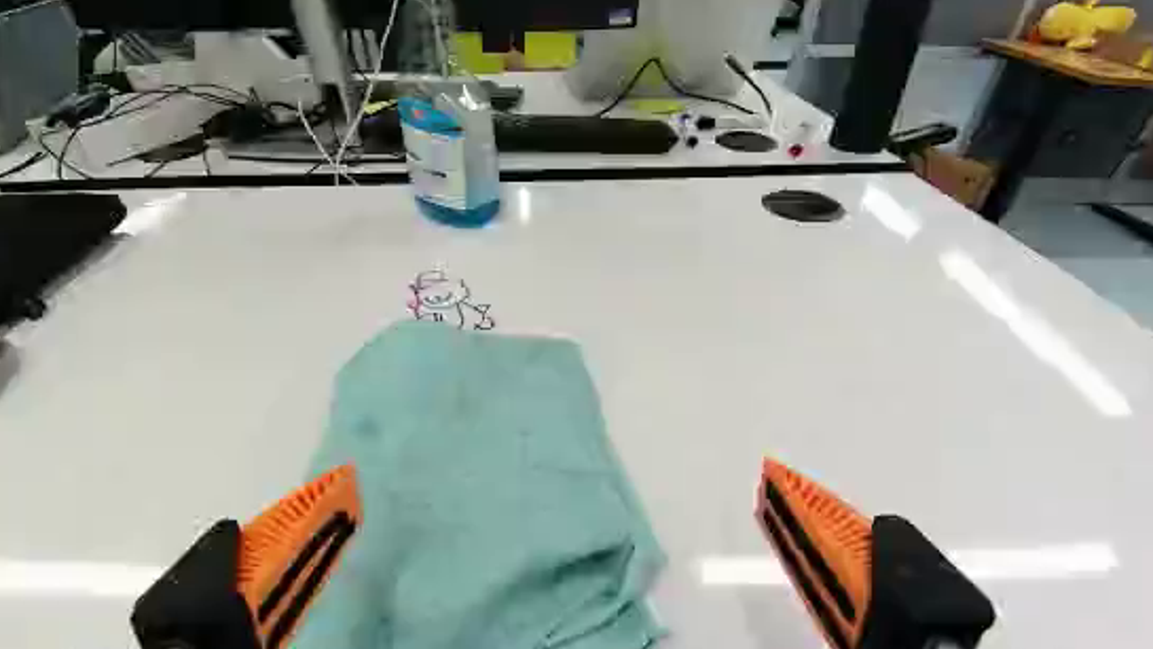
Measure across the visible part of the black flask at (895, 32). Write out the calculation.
Physical size ≈ 7.3 cm
Opposite edges: (863, 26), (921, 38)
Size in the image = sqrt((921 - 863)^2 + (38 - 26)^2) = 59 px
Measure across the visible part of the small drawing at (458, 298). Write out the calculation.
Physical size ≈ 7.5 cm
Opposite edges: (408, 289), (487, 304)
Size in the image = sqrt((487 - 408)^2 + (304 - 289)^2) = 80 px
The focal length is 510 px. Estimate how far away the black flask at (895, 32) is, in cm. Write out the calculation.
Distance = focal length * physical size / size in the image = 510 * 7.3 / 59 = 63.1 cm
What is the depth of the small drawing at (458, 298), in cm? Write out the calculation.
Distance = focal length * physical size / size in the image = 510 * 7.5 / 80 = 47.8 cm
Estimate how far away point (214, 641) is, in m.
0.110
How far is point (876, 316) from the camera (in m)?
0.423
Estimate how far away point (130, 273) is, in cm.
47.4
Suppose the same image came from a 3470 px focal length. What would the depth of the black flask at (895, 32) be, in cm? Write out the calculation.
Distance = focal length * physical size / size in the image = 3470 * 7.3 / 59 = 429.3 cm
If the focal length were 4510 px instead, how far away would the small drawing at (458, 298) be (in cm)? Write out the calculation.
Distance = focal length * physical size / size in the image = 4510 * 7.5 / 80 = 422.8 cm
